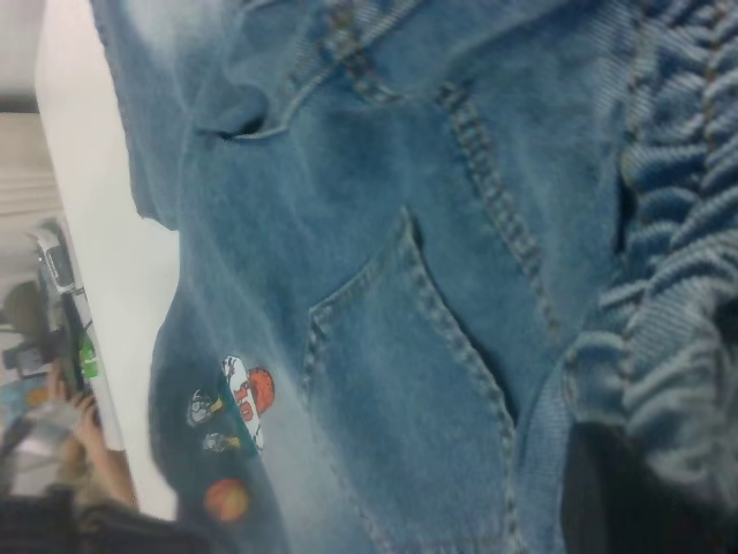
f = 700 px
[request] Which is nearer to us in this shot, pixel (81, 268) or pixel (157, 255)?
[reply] Pixel (157, 255)
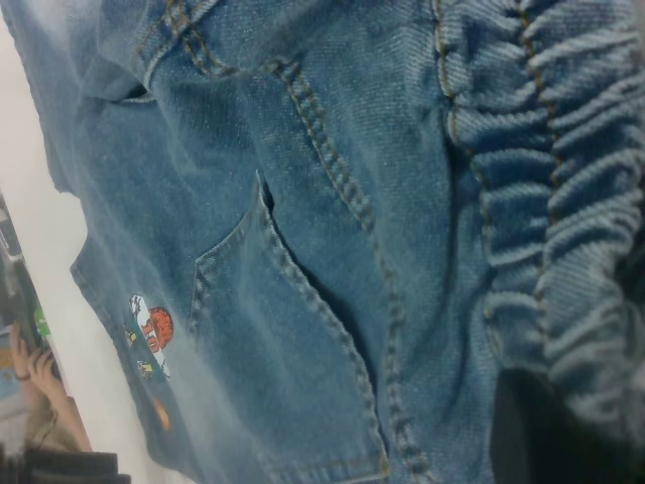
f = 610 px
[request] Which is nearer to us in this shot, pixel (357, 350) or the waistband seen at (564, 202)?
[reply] The waistband seen at (564, 202)
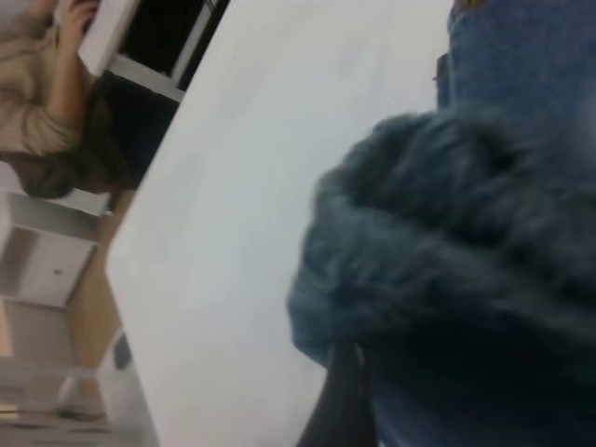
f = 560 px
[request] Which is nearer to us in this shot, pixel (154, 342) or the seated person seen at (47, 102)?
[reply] Pixel (154, 342)
